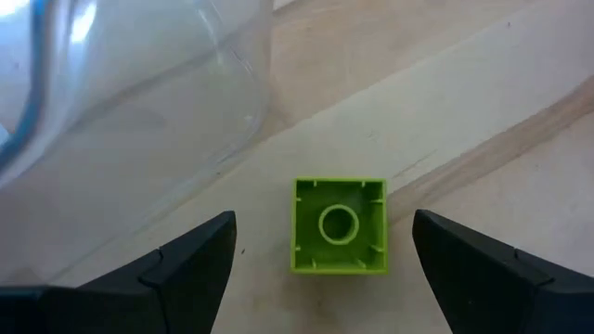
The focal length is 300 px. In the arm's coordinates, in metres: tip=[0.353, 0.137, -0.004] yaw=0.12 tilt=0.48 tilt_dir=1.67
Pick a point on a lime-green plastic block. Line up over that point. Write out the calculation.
Lime-green plastic block: at (339, 239)
Going straight down, the gripper lands at: (327, 222)
Offset right in the picture ≈ 0.003 m
Offset up in the picture ≈ -0.005 m
Picture right, in the arm's axes = (cos(yaw), sin(yaw)) = (cos(0.12), sin(0.12)) = (0.993, 0.120)
Picture up, in the arm's axes = (-sin(yaw), cos(yaw)) = (-0.120, 0.993)
Move = offset right · picture right + offset up · picture up = 0.003 · (0.993, 0.120) + (-0.005) · (-0.120, 0.993) = (0.004, -0.005) m
Goal = tip + move = (0.353, 0.137) + (0.004, -0.005) = (0.357, 0.132) m
Length of the move = √(0.004² + (-0.005)²) = 0.006 m
Lined up to begin with (within 0.02 m)? 0.006 < 0.02, so yes
